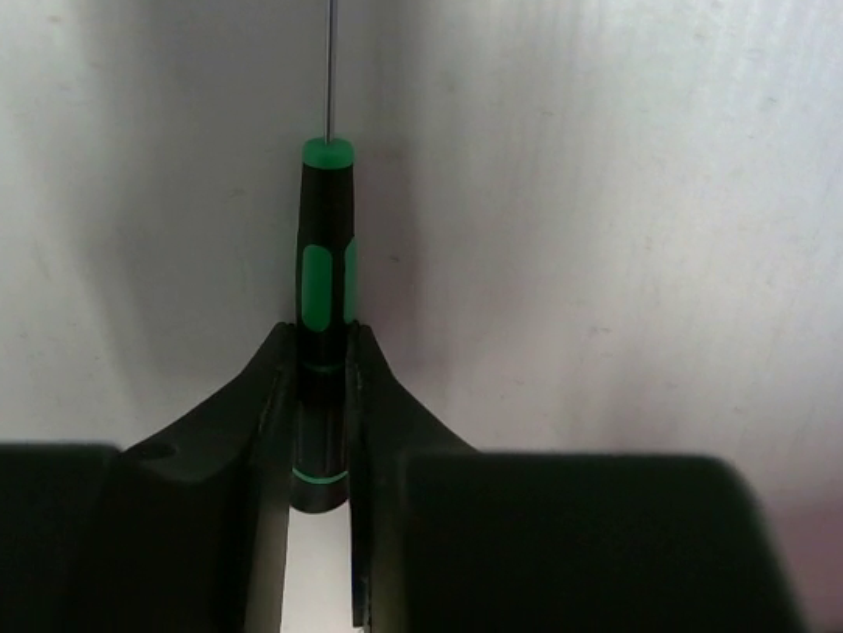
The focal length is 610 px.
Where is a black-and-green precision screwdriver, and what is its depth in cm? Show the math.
Location: (325, 237)
Endpoints: (300, 199), (352, 200)
Size in the image = sqrt((352 - 300)^2 + (200 - 199)^2) = 52 px
True size ≈ 1.0 cm
Distance from the camera = focal length * true size / size in the image = 610 * 1.0 / 52 = 11.7 cm
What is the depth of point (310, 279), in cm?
12.6
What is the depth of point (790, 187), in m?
0.12
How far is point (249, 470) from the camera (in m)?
0.07
